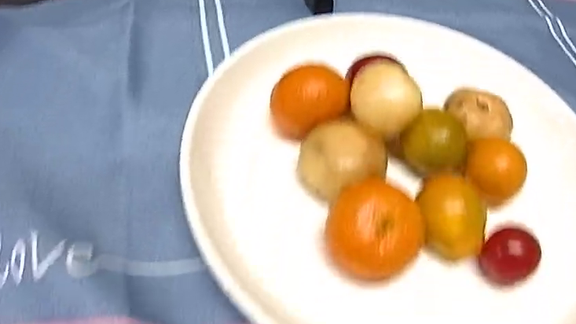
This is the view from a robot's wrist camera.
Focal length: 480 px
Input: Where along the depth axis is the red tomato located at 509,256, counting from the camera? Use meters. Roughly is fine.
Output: ~0.21 m
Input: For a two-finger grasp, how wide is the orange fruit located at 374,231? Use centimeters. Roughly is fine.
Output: ~4 cm
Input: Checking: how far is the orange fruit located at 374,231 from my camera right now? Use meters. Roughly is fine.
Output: ~0.20 m
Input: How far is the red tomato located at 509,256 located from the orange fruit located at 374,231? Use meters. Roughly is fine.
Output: ~0.07 m
